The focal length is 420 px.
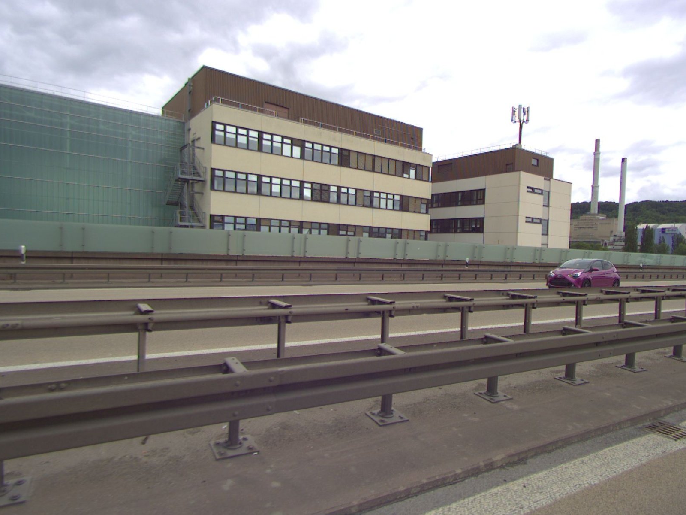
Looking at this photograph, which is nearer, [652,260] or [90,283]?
[90,283]

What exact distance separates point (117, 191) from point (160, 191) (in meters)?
4.08

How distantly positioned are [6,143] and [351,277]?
36175mm

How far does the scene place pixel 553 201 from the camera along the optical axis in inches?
2497

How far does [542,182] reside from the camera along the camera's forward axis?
61.4 meters

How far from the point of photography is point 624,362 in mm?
5575

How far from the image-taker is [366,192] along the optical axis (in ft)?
171

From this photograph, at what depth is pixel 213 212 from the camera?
40717mm

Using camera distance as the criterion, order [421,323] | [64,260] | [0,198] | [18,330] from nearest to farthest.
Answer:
[18,330] < [421,323] < [64,260] < [0,198]

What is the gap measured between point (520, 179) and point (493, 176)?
12.9ft

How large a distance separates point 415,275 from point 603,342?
18228 millimetres

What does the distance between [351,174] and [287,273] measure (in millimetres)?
32166

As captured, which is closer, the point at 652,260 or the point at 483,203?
the point at 652,260

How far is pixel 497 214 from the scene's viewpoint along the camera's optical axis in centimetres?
5967

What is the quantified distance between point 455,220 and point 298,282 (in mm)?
52504

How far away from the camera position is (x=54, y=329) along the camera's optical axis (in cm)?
381

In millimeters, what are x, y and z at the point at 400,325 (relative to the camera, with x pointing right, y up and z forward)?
(1018, -1170, 7468)

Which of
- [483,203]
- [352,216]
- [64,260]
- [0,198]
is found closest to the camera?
[64,260]

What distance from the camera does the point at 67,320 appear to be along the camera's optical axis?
348 cm

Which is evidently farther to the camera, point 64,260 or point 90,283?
point 64,260

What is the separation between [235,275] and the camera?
18.5m

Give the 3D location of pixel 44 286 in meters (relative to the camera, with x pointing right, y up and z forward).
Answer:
(-9.50, -0.87, 13.64)

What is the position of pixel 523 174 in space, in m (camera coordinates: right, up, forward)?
(24.97, 11.09, 58.02)
